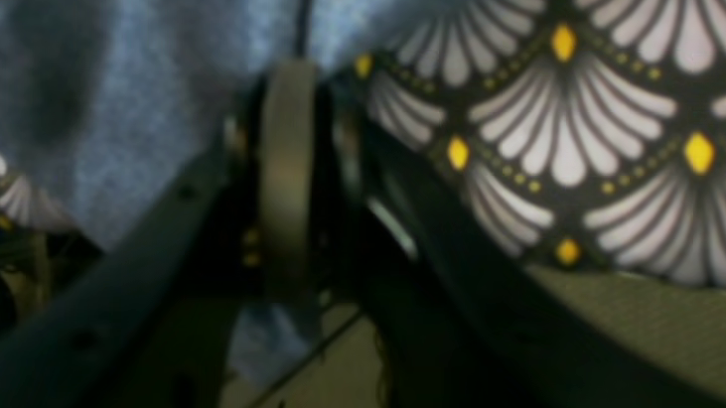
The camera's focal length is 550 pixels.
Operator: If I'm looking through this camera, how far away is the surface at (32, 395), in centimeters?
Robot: Close to 5.0 centimeters.
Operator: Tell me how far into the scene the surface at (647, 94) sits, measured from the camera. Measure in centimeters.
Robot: Maybe 9.3 centimeters.
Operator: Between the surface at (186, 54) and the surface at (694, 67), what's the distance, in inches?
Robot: That's roughly 3.6 inches.
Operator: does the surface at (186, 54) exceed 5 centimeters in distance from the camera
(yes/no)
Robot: Yes
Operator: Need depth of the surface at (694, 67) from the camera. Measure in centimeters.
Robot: The camera is 9.0 centimeters from the surface at (694, 67).
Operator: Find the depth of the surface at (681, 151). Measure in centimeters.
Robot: I'd say 9.2 centimeters.
